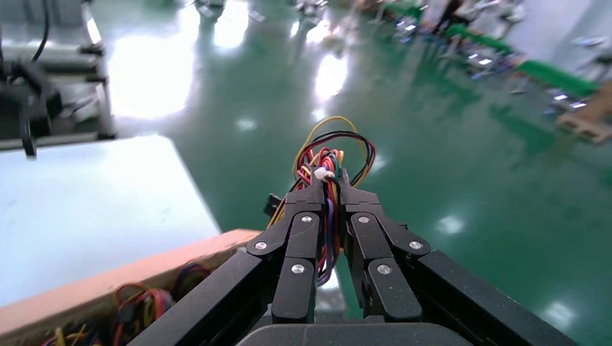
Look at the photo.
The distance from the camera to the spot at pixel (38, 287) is 25.4 in.
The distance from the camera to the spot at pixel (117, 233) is 31.1 in.
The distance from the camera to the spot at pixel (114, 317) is 16.1 in.
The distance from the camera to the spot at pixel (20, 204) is 30.7 in.
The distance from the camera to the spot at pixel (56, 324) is 14.5 in.
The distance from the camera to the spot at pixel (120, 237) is 30.8 in.
